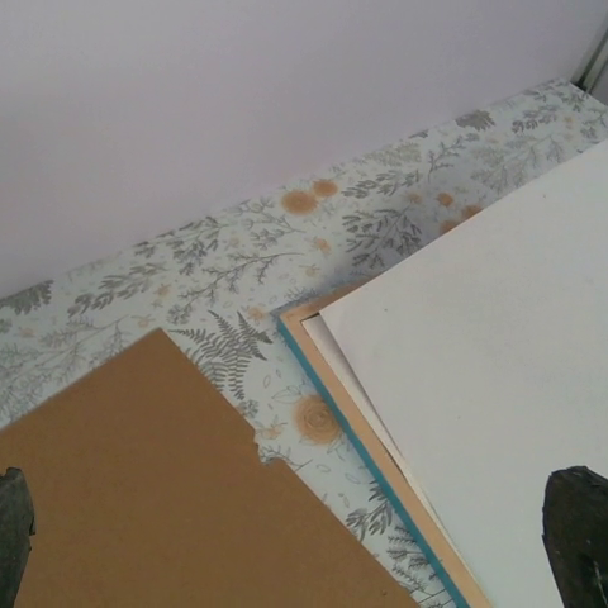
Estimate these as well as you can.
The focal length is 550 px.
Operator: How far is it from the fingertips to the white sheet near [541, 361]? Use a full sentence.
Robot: The distance from the fingertips to the white sheet near [541, 361] is 381 mm.
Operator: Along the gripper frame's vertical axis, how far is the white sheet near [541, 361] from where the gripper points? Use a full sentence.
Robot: The up/down move of the end effector in its own frame that lines it up with the white sheet near [541, 361] is 146 mm down.
